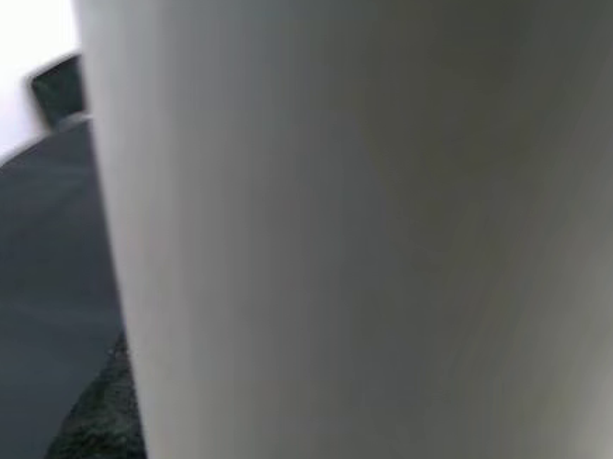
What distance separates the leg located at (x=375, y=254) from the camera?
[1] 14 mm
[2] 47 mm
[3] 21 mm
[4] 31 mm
[2] 47 mm
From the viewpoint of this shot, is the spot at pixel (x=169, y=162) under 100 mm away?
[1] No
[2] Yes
[2] Yes
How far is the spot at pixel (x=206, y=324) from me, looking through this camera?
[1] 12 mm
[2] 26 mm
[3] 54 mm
[3] 54 mm
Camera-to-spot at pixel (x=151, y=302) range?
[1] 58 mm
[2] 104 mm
[1] 58 mm
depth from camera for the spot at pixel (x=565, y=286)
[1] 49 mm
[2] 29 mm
[1] 49 mm
